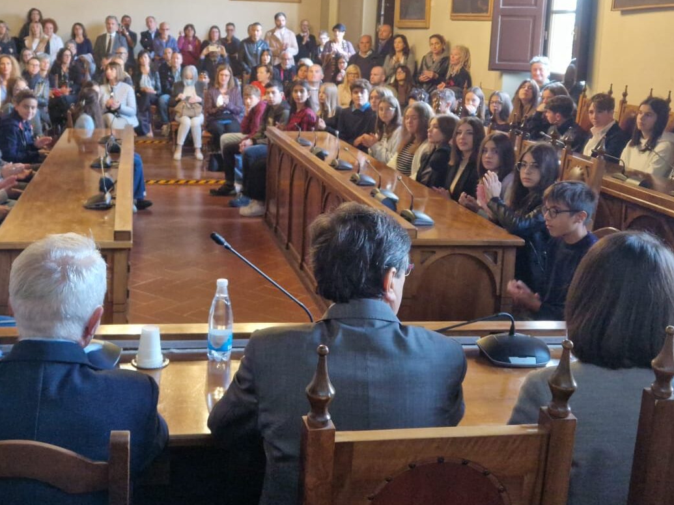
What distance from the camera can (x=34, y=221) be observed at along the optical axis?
4073 millimetres

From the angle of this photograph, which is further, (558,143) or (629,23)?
(629,23)

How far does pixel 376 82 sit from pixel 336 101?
4.10 feet

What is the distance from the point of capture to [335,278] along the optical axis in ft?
6.42

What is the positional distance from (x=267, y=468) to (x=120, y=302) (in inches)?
81.9

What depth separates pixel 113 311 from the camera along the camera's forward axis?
3.76m

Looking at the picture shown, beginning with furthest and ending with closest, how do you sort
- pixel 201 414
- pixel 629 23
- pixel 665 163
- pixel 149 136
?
1. pixel 149 136
2. pixel 629 23
3. pixel 665 163
4. pixel 201 414

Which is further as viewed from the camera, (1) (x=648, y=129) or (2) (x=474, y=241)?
(1) (x=648, y=129)

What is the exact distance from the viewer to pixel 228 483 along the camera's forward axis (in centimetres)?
239

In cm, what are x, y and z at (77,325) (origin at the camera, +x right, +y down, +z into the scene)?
(-48, 14, 178)

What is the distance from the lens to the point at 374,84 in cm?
1269

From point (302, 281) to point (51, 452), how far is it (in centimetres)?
466

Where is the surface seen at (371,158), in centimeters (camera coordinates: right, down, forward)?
(23, -64, 673)

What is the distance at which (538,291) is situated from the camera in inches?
168

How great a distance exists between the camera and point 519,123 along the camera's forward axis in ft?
27.9

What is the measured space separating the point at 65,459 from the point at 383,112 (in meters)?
6.05

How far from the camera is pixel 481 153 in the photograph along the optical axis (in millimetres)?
5083

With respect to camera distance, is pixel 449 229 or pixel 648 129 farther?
pixel 648 129

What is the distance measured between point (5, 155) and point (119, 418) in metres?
6.37

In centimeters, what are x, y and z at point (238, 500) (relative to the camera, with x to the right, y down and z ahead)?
(-24, 60, 237)

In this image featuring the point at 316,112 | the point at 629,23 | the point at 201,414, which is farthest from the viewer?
the point at 316,112

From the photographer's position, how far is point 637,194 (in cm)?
514

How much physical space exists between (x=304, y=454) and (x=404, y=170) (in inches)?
206
